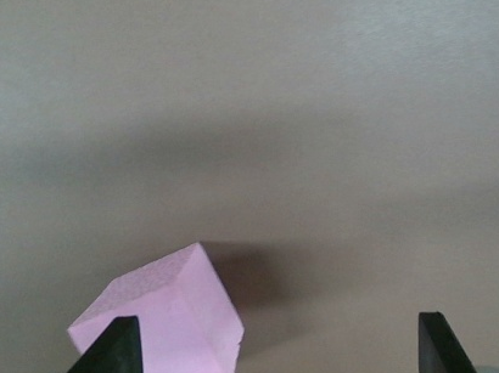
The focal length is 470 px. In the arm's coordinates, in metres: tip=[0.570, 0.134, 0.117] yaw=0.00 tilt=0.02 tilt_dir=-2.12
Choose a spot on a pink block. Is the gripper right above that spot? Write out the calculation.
Pink block: at (191, 326)
Going straight down, the gripper lands at: (294, 220)
Error right in the image ≈ -0.049 m
Error up in the image ≈ -0.035 m
Image right, in the arm's axes = (cos(yaw), sin(yaw)) = (cos(0.00), sin(0.00)) = (1.000, 0.000)
Image up, in the arm's axes = (-sin(yaw), cos(yaw)) = (0.000, 1.000)
Move = error right × image right + error up × image up = -0.049 × (1.000, 0.000) + (-0.035) × (0.000, 1.000) = (-0.049, -0.035) m
New position = tip + move = (0.570, 0.134) + (-0.049, -0.035) = (0.521, 0.099) m
Length of the move = √((-0.049)² + (-0.035)²) = 0.060 m
Lined up (within 0.02 m)? 0.060 ≥ 0.02, so no
